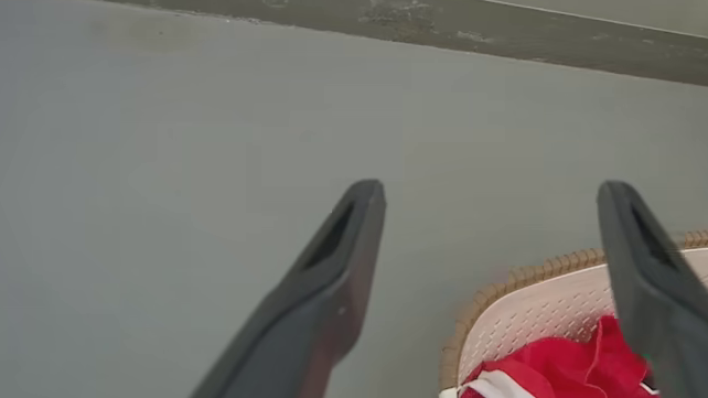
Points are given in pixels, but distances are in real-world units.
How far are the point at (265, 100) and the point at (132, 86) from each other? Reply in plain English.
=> The distance separating the point at (265, 100) and the point at (132, 86) is roughly 12.1 centimeters.
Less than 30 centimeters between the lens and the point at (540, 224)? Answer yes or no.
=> No
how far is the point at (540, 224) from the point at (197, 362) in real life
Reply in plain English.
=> The point at (197, 362) and the point at (540, 224) are 30.2 centimeters apart.
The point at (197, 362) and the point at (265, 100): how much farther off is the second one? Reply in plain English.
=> The difference in camera distance, the point at (265, 100) minus the point at (197, 362), is 13.3 centimeters.
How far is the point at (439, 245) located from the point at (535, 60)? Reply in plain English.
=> The real-world distance between the point at (439, 245) and the point at (535, 60) is approximately 27.6 centimeters.
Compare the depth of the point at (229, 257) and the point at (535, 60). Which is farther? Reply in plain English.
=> Checking the point at (229, 257) against the point at (535, 60), the farther from the camera turns out to be the point at (535, 60).
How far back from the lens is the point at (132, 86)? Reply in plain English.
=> The point at (132, 86) has a depth from the camera of 55.4 centimeters.
